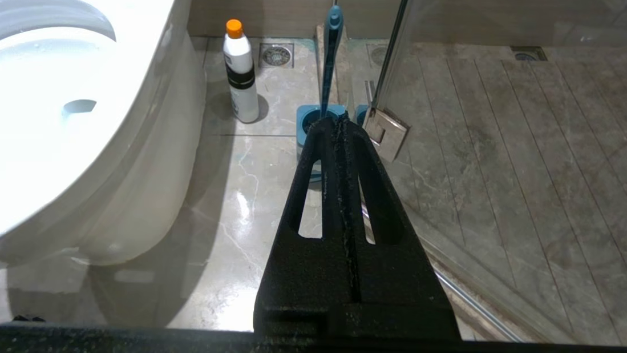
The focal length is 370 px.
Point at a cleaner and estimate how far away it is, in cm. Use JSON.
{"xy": [236, 46], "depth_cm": 75.8}
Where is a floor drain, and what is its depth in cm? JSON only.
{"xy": [276, 56], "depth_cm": 108.5}
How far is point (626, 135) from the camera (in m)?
0.34
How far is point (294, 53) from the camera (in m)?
1.09
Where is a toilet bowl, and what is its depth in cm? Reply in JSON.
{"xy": [68, 75], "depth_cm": 66.6}
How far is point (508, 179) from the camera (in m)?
0.47
